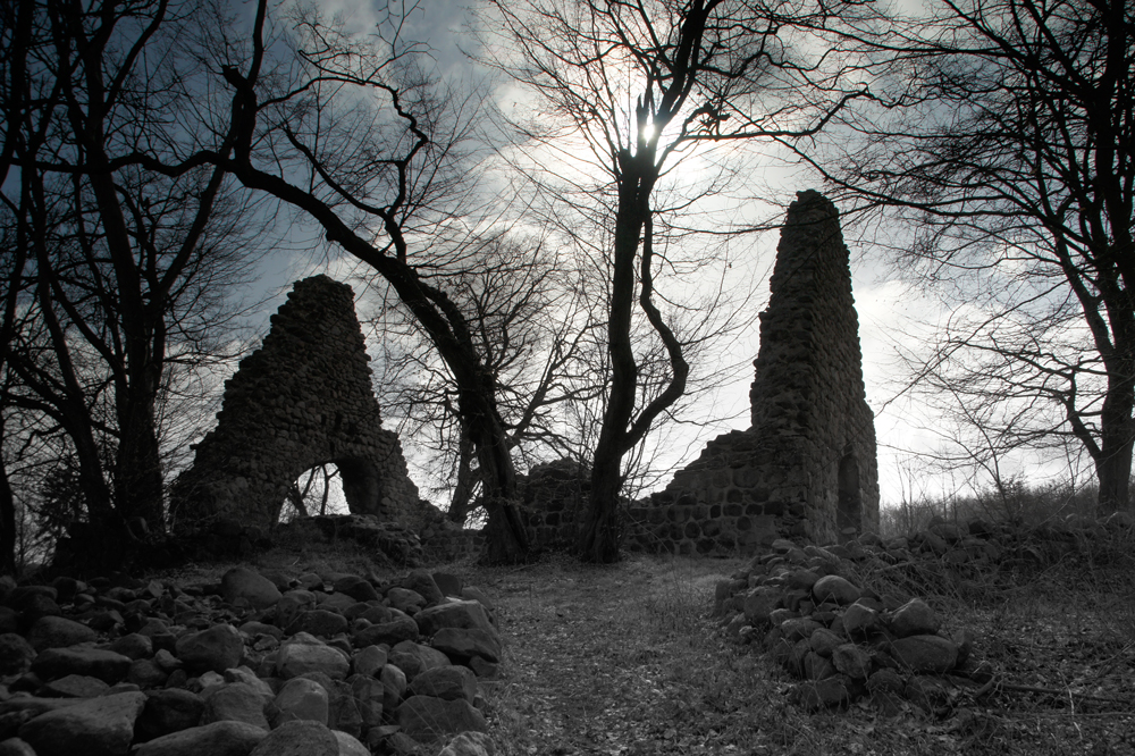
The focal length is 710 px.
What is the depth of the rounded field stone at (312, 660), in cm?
290.4
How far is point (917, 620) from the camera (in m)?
3.029
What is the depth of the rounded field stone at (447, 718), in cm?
266.0
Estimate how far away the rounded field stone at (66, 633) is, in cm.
305.7
